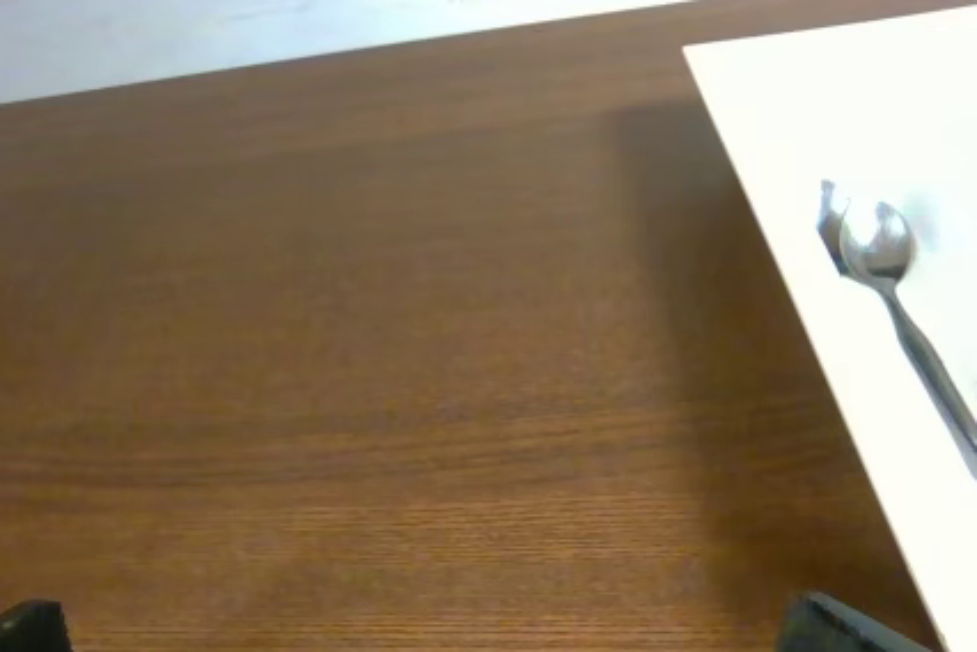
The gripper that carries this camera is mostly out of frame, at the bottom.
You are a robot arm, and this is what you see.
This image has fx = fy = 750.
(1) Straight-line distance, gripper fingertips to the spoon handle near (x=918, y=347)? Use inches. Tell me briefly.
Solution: 11 inches away.
